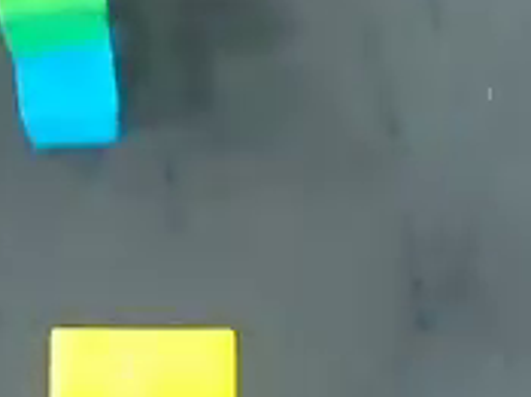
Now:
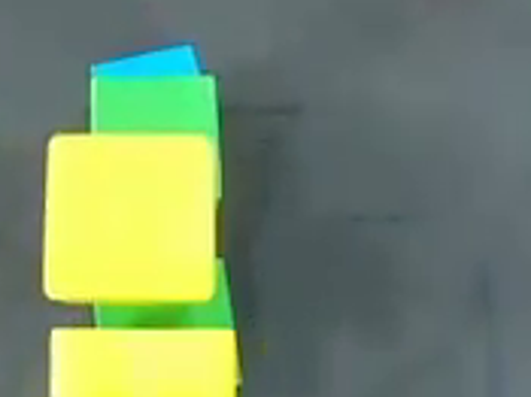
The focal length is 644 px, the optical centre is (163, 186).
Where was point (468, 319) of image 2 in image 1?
[343, 43]
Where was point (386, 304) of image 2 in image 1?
[262, 25]
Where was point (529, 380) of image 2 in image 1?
[415, 102]
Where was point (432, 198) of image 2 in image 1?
out of view
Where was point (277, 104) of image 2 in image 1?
out of view
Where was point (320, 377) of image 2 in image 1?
[204, 82]
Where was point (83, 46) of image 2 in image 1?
out of view
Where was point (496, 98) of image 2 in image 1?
out of view
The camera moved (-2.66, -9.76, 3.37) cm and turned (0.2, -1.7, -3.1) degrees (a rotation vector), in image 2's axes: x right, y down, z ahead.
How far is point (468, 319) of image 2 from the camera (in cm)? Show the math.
In image 1: (343, 43)
Lens distortion: too large to triangulate
Estimated depth ≈ 20.3 cm
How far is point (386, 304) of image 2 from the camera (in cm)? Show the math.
In image 1: (262, 25)
Lens distortion: too large to triangulate
Estimated depth ≈ 20.3 cm
